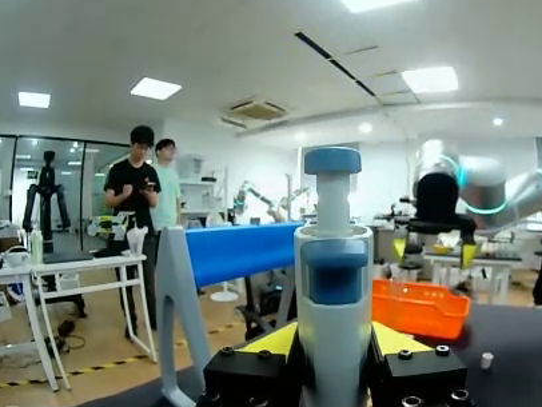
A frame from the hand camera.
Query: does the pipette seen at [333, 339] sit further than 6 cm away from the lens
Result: Yes
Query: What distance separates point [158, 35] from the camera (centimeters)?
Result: The depth is 220.2 cm.
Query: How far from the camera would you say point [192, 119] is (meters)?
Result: I'd estimate 4.813 m.
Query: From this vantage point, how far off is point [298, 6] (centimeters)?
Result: About 185.1 cm from the camera.
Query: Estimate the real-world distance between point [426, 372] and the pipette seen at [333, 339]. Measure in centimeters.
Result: Somewhere around 3.4 cm.
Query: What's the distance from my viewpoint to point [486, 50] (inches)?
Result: 72.6 in.
